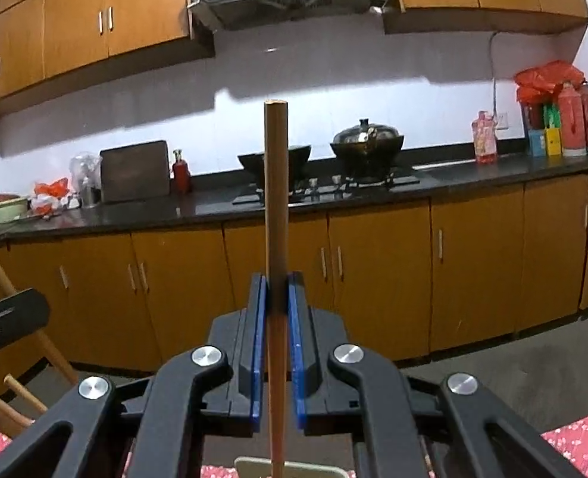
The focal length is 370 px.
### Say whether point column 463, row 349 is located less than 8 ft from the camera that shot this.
Yep

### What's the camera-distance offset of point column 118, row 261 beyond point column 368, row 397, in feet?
About 4.3 ft

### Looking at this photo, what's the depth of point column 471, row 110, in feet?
About 5.5 ft

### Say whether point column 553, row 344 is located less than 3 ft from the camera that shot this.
Nope

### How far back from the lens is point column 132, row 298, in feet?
About 4.7 ft

